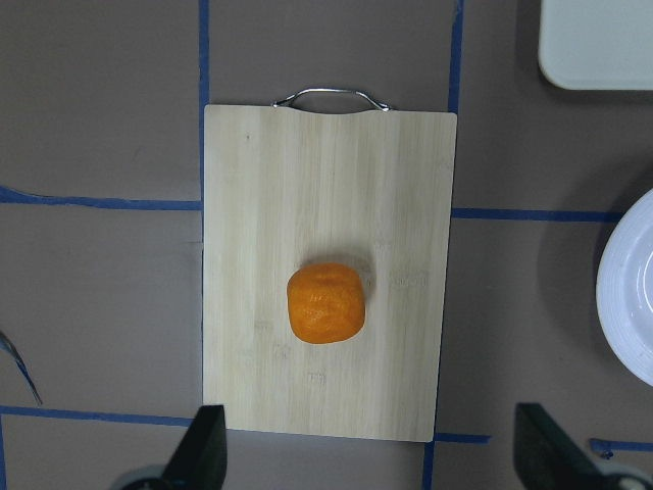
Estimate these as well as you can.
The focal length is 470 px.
<question>Tell me the distance from the viewpoint to pixel x=82, y=390.
a. 0.512 m b. 0.290 m</question>
<answer>a</answer>
<question>what's the real distance pixel x=78, y=93 to pixel x=231, y=107
a. 0.155 m b. 0.239 m c. 0.370 m</question>
<answer>a</answer>
<question>I'd like the distance from the camera to pixel x=78, y=93.
a. 0.462 m b. 0.268 m c. 0.155 m d. 0.090 m</question>
<answer>a</answer>
<question>Where along the depth axis is pixel x=457, y=237, counting from the camera?
a. 0.463 m b. 1.001 m c. 2.163 m d. 4.673 m</question>
<answer>a</answer>
